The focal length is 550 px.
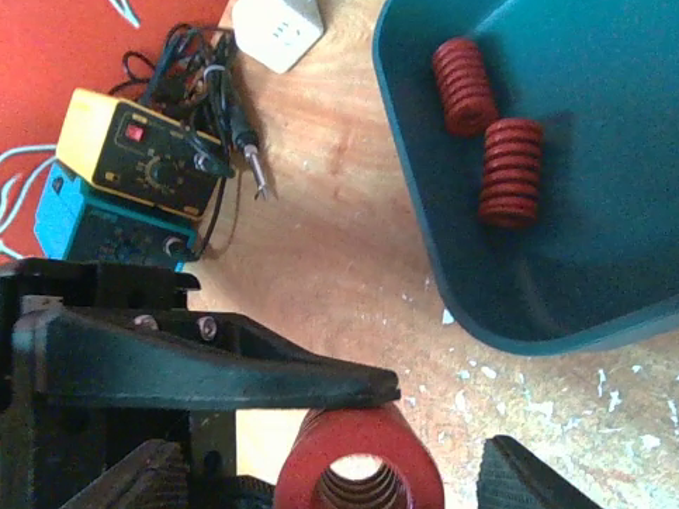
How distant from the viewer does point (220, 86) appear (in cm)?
55.3

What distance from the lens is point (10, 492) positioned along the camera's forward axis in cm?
12.3

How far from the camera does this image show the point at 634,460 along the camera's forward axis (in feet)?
0.753

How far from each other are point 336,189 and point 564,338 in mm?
249

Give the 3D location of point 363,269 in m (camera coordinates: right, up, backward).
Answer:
(0.016, -0.010, -0.375)

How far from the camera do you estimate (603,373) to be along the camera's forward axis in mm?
249

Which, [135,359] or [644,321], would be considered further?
[644,321]

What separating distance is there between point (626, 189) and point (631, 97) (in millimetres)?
48

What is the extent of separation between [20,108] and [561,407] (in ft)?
2.094

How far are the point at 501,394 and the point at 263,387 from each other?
0.662ft

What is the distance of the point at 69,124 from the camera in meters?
0.559

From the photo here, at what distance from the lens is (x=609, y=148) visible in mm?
274

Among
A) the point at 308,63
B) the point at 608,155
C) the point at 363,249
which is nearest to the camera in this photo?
the point at 608,155

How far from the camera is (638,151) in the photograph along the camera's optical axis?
0.263m

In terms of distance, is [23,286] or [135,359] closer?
[135,359]

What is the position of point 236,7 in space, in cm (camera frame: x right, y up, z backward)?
(-9.2, 22.1, -49.3)

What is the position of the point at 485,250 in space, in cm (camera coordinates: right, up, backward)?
(7.5, 0.2, -28.4)

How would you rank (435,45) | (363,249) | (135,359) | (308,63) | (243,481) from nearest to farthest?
1. (135,359)
2. (243,481)
3. (435,45)
4. (363,249)
5. (308,63)

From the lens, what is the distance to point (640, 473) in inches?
8.94

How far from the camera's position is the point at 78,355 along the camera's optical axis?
4.74 inches

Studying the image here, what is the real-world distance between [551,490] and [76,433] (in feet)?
0.359

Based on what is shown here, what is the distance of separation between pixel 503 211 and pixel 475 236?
0.062 feet

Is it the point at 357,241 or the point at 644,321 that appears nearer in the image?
the point at 644,321
